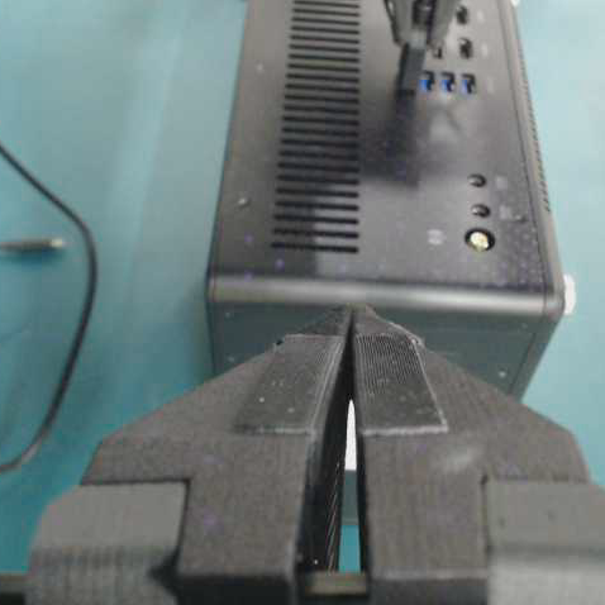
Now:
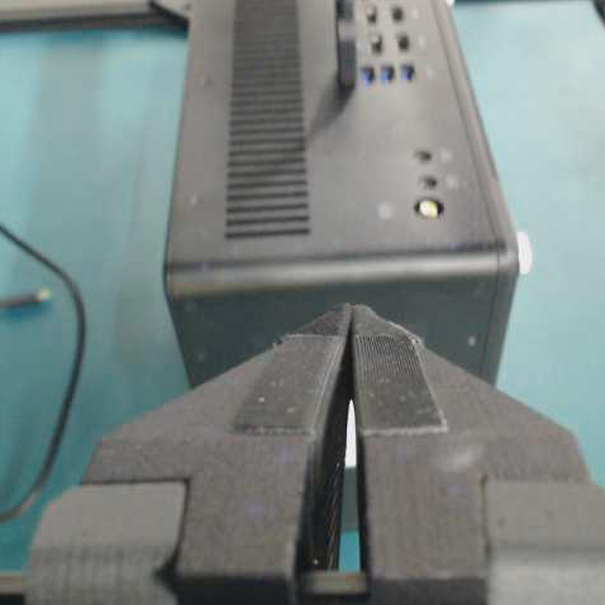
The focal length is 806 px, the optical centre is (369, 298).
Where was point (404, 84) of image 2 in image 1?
[463, 96]
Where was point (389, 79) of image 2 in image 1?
[448, 88]
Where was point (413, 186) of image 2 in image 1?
[465, 213]
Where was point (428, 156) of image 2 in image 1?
[483, 181]
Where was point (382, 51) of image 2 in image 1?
[444, 55]
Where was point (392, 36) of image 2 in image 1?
[455, 39]
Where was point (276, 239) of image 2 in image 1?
[323, 255]
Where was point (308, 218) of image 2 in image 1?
[357, 235]
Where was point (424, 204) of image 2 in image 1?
[475, 234]
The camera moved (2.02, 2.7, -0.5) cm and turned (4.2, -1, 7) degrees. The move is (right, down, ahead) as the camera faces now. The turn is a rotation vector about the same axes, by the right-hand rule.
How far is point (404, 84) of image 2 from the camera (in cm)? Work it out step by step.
Same point in image 1: (463, 96)
Lens distortion: small
Corrected for the turn = (463, 96) rotated by (-4.2, 1, -7) degrees = (454, 147)
Disparity in y = 147 - 84 = 63 px
Pixels from centre = 147 - 298 = -151 px
Depth = (focal length * move down - pixels from centre * move ahead) / disparity = (806 * 2.7 - (-151) * (-0.5)) / 63 = (2176.2 - 75.5) / 63 = 2100.7 / 63 = 33.3 cm
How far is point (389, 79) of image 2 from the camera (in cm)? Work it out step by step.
Same point in image 1: (448, 88)
Lens distortion: small
Corrected for the turn = (448, 88) rotated by (-4.2, 1, -7) degrees = (439, 141)
Disparity in y = 141 - 79 = 62 px
Pixels from centre = 141 - 298 = -157 px
Depth = (focal length * move down - pixels from centre * move ahead) / disparity = (806 * 2.7 - (-157) * (-0.5)) / 62 = (2176.2 - 78.5) / 62 = 2097.7 / 62 = 33.8 cm
